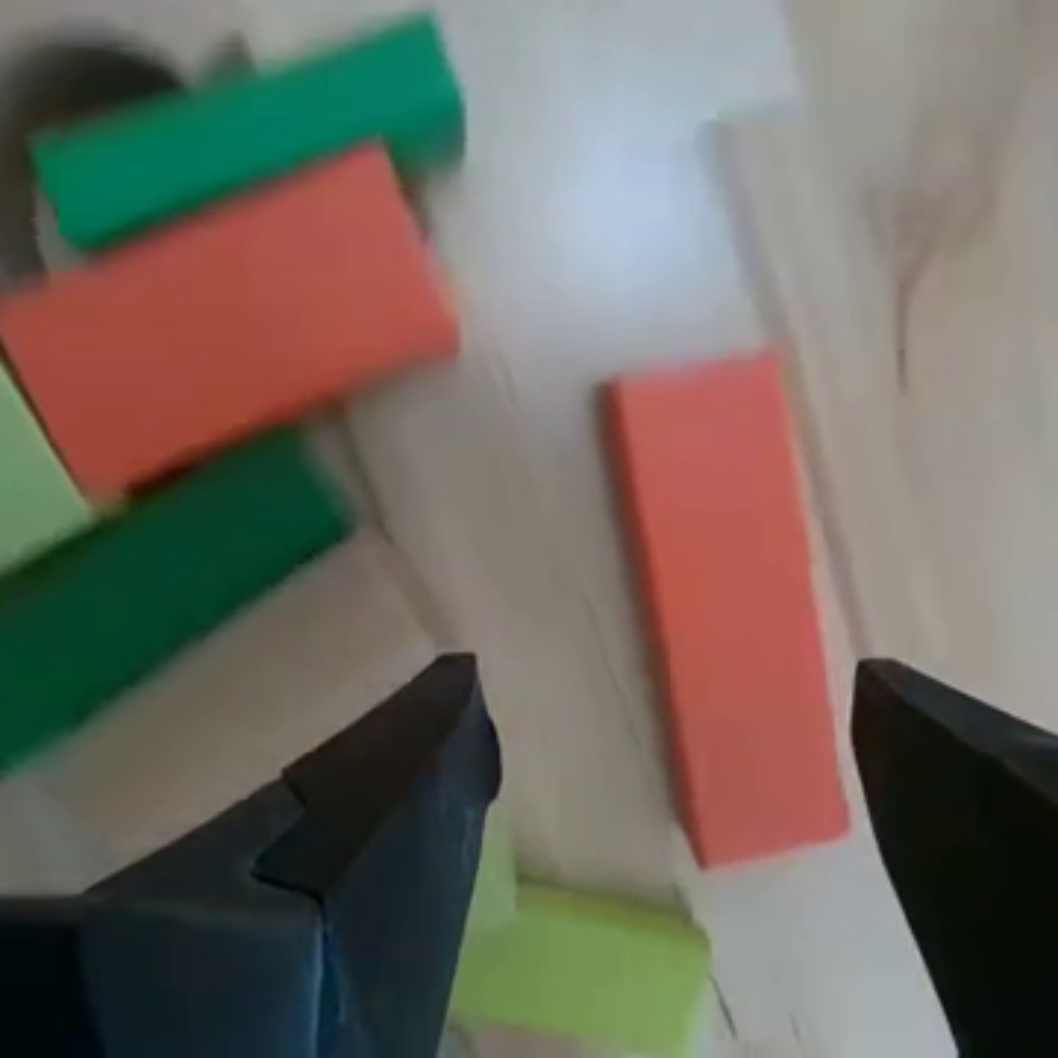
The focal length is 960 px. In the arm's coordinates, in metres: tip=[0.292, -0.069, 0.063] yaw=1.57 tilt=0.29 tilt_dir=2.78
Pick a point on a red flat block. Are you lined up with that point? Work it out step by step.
Red flat block: pixel (730, 601)
Spot straight below the gripper: (608, 604)
Gap right in the picture ≈ 0.019 m
Gap up in the picture ≈ 0.003 m
Picture right, in the arm's axes = (cos(yaw), sin(yaw)) = (cos(1.57), sin(1.57)) = (0.001, 1.000)
Picture up, in the arm's axes = (-sin(yaw), cos(yaw)) = (-1.000, 0.001)
Move = gap right · picture right + gap up · picture up = 0.019 · (0.001, 1.000) + 0.003 · (-1.000, 0.001) = (-0.003, 0.019) m
Target = tip + move = (0.292, -0.069) + (-0.003, 0.019) = (0.289, -0.050) m
Distance to move = √((-0.003)² + 0.019²) = 0.019 m
Lined up (within 0.02 m)? 0.019 < 0.02, so yes
